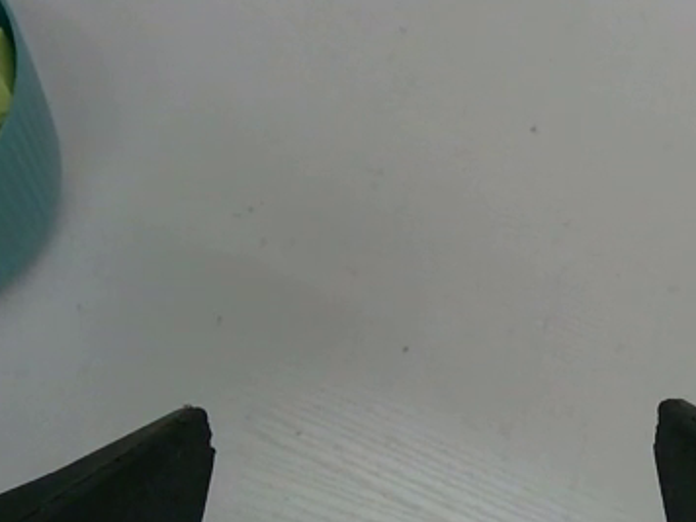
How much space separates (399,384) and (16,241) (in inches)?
6.76

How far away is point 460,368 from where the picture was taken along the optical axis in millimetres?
369

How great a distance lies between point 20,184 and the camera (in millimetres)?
310

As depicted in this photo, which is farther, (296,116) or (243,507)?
(296,116)

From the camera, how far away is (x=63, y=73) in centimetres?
41.0

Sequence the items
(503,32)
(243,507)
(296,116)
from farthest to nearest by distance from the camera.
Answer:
(503,32)
(296,116)
(243,507)

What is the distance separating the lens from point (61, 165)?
0.389 meters

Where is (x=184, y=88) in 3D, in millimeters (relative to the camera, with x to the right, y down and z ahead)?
(-81, -86, 415)

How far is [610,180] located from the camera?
42.6 cm

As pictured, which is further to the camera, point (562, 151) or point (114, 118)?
point (562, 151)

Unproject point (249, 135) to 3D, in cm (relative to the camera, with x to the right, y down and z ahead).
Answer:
(-4.8, -6.3, 40.8)

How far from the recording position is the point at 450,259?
39.3 centimetres

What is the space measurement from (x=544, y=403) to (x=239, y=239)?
16.8cm

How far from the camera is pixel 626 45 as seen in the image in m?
0.470

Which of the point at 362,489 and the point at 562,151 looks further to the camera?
the point at 562,151

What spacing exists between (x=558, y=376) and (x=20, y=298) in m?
0.250

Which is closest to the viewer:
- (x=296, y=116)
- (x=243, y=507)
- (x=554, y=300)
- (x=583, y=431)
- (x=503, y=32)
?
(x=243, y=507)

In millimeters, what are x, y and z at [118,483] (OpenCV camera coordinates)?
(-32, 32, 112)

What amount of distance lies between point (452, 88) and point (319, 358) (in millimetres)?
175

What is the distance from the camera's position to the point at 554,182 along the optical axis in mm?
420

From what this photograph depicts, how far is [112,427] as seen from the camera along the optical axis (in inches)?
13.39

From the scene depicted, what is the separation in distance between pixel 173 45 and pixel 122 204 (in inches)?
3.75

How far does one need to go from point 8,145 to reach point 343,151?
16.8 centimetres
